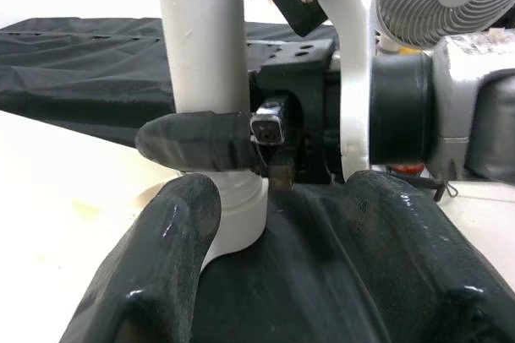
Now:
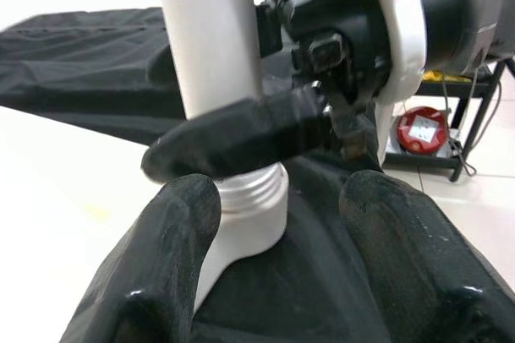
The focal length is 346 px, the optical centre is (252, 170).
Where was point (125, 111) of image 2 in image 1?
[113, 121]
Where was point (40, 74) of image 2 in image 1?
[29, 80]
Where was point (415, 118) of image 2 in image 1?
hidden
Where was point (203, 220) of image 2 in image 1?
on the gripper
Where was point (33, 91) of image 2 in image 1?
[21, 97]
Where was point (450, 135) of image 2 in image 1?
hidden
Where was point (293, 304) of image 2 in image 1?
[268, 324]
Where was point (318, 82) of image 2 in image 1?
moved
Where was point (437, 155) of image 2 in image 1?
[421, 174]
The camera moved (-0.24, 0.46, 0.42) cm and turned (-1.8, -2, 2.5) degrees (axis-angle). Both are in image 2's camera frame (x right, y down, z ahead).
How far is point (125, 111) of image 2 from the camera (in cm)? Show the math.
Same point in image 1: (113, 121)
Lens distortion: small
Without the rotation = (113, 121) rotated by (1.8, 2, -2.5) degrees = (124, 116)
Disparity in y = 116 - 111 = 5 px, too small to triangulate
Depth by eye: about 28.1 cm
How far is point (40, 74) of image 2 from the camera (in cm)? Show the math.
Same point in image 1: (29, 80)
Lens distortion: small
Without the rotation = (29, 80) rotated by (1.8, 2, -2.5) degrees = (40, 80)
Disparity in y = 80 - 74 = 6 px, too small to triangulate
Depth by eye: about 32.5 cm
